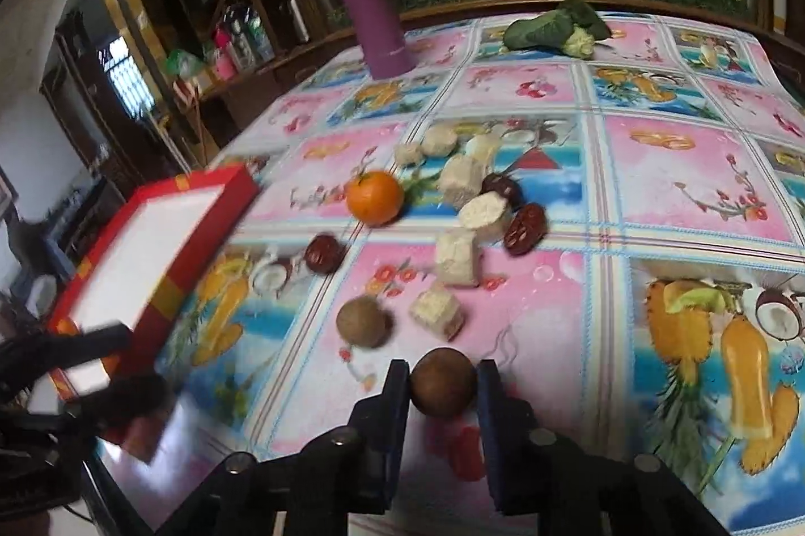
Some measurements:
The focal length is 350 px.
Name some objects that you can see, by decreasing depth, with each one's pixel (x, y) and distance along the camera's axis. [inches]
1. green leafy vegetable: [550, 29]; 13.1 in
2. beige cube: [483, 148]; 9.4 in
3. beige cube: [407, 154]; 9.4 in
4. beige cube: [439, 140]; 9.2 in
5. dark red dried date: [324, 254]; 7.4 in
6. beige cube: [460, 179]; 7.4 in
7. dark red dried date: [503, 184]; 7.3 in
8. beige cube: [488, 215]; 6.8 in
9. dark red dried date: [529, 225]; 6.5 in
10. beige cube: [457, 254]; 6.0 in
11. beige cube: [436, 309]; 5.5 in

